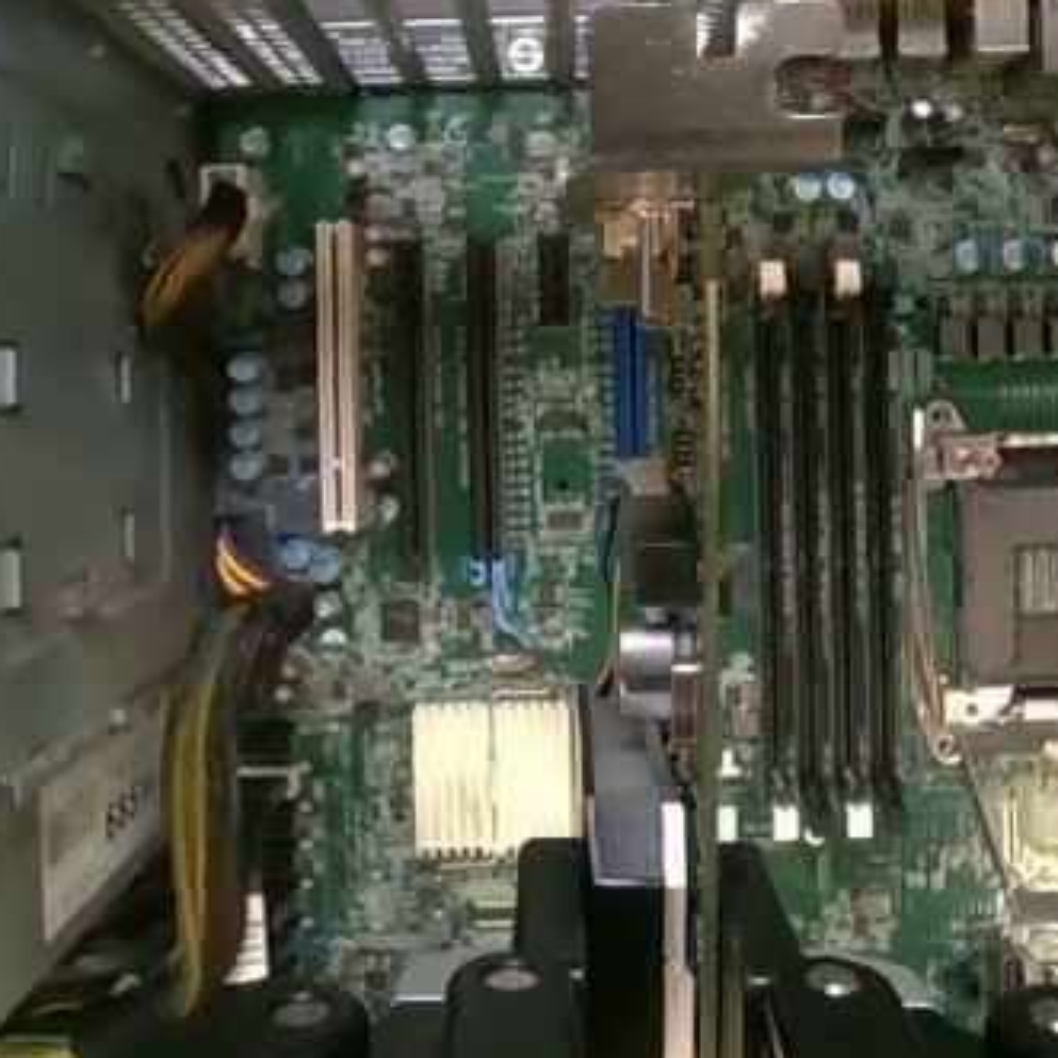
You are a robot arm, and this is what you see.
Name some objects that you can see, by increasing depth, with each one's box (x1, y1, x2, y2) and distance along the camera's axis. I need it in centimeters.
1. yellow black cable bundle: [163, 582, 310, 1013]; 28.0 cm
2. yellow black cable bundle: [137, 182, 249, 345]; 29.1 cm
3. yellow black cable bundle: [214, 521, 272, 601]; 32.2 cm
4. black RAM slot: [815, 297, 869, 802]; 35.0 cm
5. black RAM slot: [537, 233, 575, 329]; 35.0 cm
6. black RAM slot: [850, 291, 898, 805]; 35.0 cm
7. black RAM slot: [463, 240, 505, 559]; 35.0 cm
8. black RAM slot: [390, 240, 435, 572]; 35.2 cm
9. black RAM slot: [754, 307, 799, 802]; 35.3 cm
10. black RAM slot: [786, 294, 834, 815]; 35.3 cm

